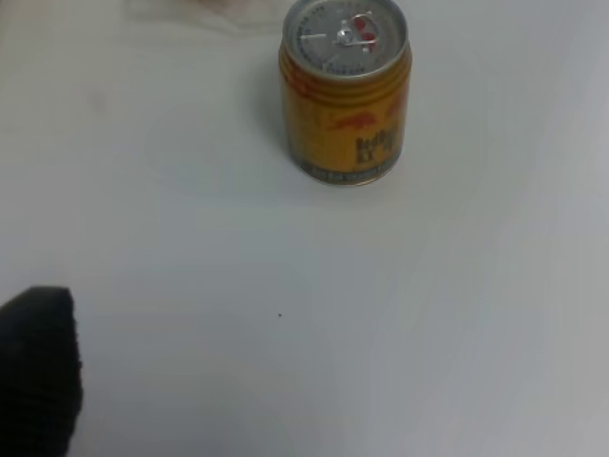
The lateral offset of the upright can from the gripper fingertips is 0.010 metres to the left.
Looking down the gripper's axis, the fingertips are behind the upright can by 0.244 metres.
